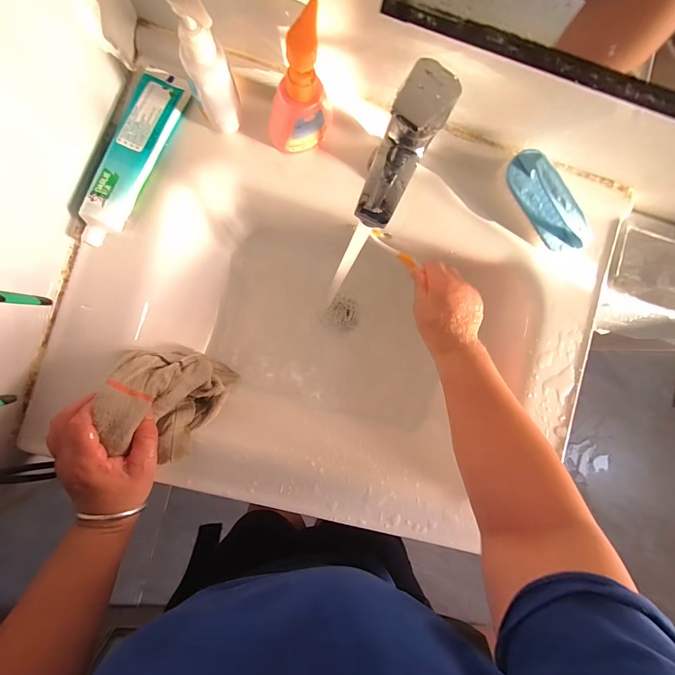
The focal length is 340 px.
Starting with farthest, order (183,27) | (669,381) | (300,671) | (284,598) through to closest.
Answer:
(669,381)
(183,27)
(284,598)
(300,671)

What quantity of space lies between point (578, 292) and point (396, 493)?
33.2 centimetres

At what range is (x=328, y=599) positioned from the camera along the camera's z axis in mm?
216

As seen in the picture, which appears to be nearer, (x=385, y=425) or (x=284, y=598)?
(x=284, y=598)

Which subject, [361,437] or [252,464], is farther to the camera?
[361,437]

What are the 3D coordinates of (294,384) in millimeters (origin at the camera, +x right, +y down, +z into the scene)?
(-64, 70, 503)

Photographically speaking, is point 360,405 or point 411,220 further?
point 360,405

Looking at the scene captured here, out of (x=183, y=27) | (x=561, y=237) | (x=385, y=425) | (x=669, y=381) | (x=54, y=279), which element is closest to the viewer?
(x=183, y=27)

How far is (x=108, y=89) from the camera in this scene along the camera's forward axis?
1.126ft

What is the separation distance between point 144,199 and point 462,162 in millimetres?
366

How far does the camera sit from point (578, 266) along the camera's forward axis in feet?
1.406

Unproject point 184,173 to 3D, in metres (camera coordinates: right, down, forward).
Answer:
(-0.173, -0.185, 0.385)

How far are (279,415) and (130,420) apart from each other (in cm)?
18.3

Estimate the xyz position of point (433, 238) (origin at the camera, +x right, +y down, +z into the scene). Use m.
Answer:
(0.120, -0.124, 0.433)

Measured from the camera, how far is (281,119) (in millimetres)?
338

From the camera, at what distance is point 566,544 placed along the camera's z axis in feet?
0.871

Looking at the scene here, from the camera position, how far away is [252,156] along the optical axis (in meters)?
0.399

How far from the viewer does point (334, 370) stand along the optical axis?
0.514m

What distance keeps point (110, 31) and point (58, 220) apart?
0.187 meters

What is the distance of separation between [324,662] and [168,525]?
1142 mm

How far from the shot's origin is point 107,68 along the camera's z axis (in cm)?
33.4

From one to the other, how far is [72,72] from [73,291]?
20.2 cm

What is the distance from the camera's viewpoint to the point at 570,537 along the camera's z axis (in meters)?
0.268
